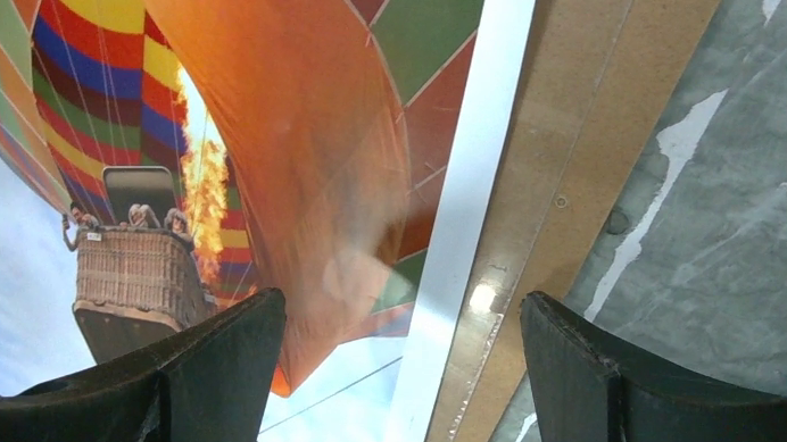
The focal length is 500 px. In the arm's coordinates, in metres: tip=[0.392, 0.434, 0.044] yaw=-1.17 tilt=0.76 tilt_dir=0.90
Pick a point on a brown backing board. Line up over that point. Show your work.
Brown backing board: at (622, 18)
Going straight down, the gripper lands at: (430, 281)
Error right in the picture ≈ 0.054 m
Error up in the picture ≈ 0.079 m
Picture right, in the arm's axes = (cos(yaw), sin(yaw)) = (cos(-1.17), sin(-1.17)) = (0.390, -0.921)
Picture up, in the arm's axes = (-sin(yaw), cos(yaw)) = (0.921, 0.390)
Move = error right × picture right + error up × picture up = 0.054 × (0.390, -0.921) + 0.079 × (0.921, 0.390) = (0.094, -0.019) m
New position = tip + move = (0.392, 0.434) + (0.094, -0.019) = (0.486, 0.415) m
Distance to move = √(0.094² + (-0.019)²) = 0.096 m
Lined up already (within 0.02 m)? 0.096 ≥ 0.02, so no
